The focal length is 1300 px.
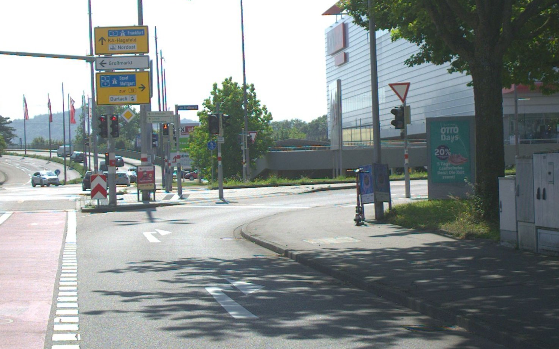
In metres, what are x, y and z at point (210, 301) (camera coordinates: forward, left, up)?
(14.68, 0.78, -1.42)

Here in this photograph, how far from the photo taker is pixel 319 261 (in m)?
20.4

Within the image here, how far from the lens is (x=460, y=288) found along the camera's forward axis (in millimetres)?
14842

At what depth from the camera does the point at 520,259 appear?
61.1 ft

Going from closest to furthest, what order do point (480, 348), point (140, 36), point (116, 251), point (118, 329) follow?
point (480, 348) → point (118, 329) → point (116, 251) → point (140, 36)

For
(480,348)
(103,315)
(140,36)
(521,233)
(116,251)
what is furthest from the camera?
(140,36)

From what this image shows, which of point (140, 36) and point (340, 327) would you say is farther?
point (140, 36)

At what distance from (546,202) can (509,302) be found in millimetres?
5883

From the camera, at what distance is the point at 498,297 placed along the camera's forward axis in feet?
45.2

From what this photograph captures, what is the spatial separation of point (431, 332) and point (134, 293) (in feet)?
15.8

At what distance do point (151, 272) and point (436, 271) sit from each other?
419 centimetres

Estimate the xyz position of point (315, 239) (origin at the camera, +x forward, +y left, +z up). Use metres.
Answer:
(24.65, -0.67, -1.23)

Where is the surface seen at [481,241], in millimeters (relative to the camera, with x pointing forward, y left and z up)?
(21808, -3372, -1114)

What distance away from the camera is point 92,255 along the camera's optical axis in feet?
72.9

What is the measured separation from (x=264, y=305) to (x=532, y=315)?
3338mm

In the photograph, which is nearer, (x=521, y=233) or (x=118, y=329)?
(x=118, y=329)

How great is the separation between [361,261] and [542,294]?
19.3ft

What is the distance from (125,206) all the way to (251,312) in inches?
1093

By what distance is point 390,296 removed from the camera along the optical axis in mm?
15326

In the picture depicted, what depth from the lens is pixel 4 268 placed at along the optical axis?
19.3m

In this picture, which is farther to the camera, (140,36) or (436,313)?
(140,36)

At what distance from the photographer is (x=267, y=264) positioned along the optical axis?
2025 cm

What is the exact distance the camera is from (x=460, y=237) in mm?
23005
